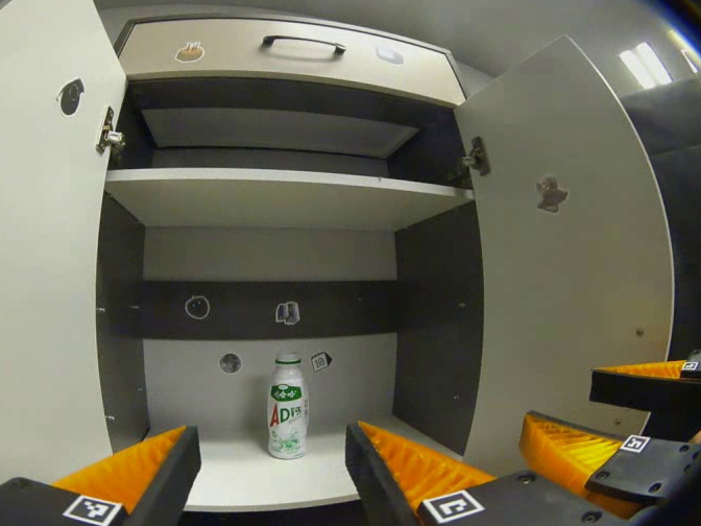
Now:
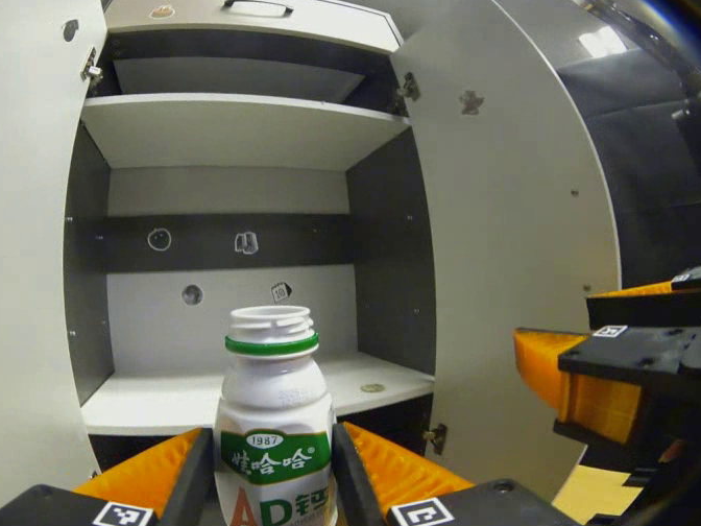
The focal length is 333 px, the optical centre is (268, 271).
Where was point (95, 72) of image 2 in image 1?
[115, 138]
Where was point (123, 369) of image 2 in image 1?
[158, 430]
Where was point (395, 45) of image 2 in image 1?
[461, 97]
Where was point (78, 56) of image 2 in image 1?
[89, 128]
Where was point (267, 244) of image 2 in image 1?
[309, 315]
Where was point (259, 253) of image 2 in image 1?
[300, 323]
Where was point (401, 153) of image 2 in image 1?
[458, 224]
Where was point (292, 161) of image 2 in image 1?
[339, 224]
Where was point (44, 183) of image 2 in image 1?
[65, 299]
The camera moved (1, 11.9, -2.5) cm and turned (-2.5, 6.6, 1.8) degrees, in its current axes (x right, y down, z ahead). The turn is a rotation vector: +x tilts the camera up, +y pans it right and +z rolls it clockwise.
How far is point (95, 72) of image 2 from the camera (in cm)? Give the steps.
Match in image 1: (115, 138)
Lens distortion: too large to triangulate
Depth by eye ≈ 31.8 cm
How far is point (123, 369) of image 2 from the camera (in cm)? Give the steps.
Match in image 1: (158, 430)
Lens distortion: too large to triangulate
Depth by eye ≈ 56.5 cm
